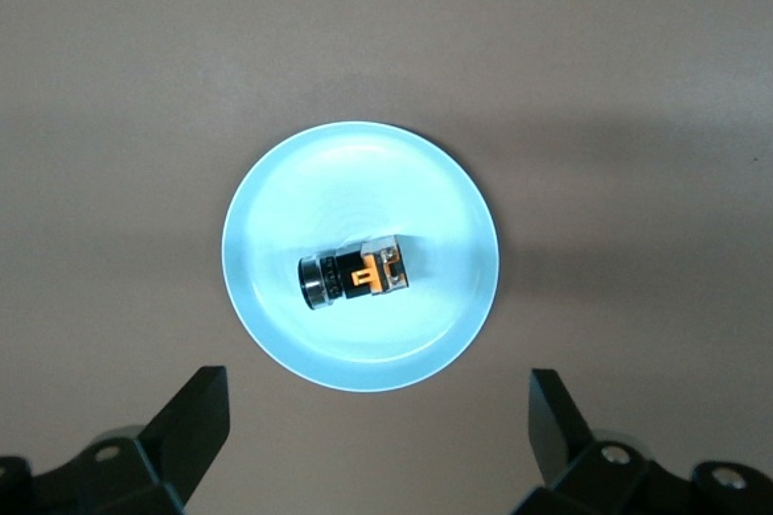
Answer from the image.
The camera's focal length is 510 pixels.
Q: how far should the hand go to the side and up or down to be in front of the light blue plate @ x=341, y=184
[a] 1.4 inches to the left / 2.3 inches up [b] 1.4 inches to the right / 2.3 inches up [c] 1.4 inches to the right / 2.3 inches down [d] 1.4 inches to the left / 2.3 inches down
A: [a]
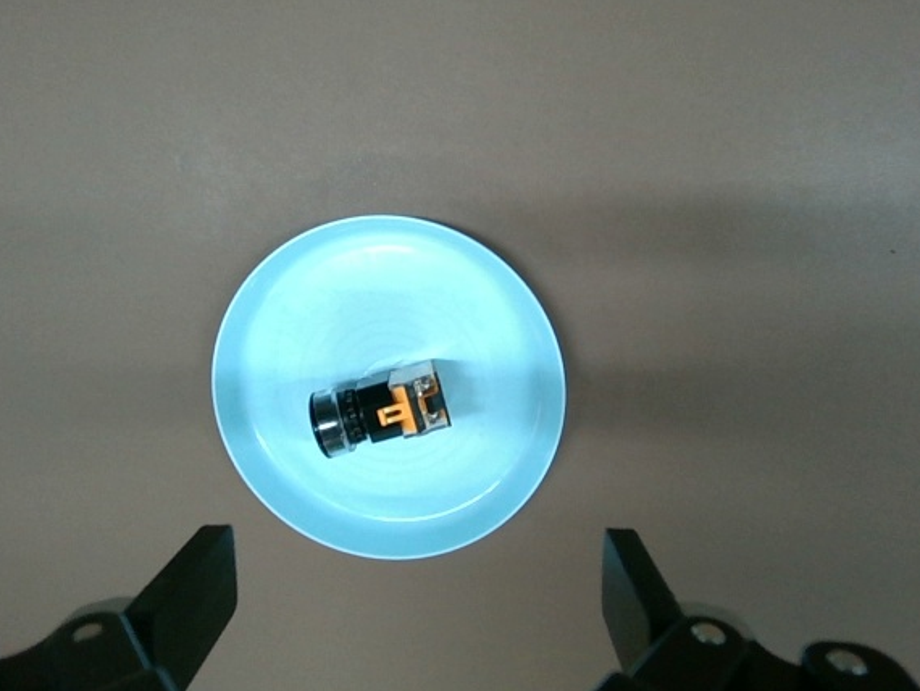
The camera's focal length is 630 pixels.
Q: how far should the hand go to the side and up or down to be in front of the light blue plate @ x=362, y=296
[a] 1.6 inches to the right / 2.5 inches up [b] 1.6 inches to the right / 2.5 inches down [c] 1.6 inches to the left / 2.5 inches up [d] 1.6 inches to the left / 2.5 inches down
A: [c]
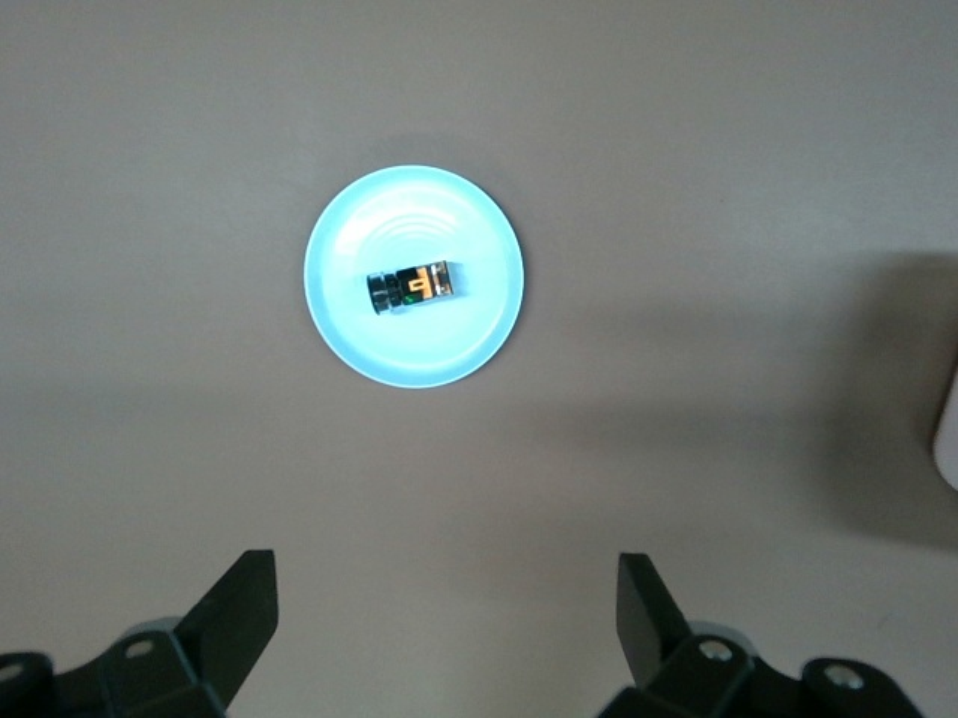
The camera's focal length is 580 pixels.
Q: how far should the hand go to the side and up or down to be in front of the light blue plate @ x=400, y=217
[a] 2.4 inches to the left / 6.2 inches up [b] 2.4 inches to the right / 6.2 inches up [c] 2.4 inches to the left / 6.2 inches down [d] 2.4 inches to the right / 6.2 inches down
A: [a]
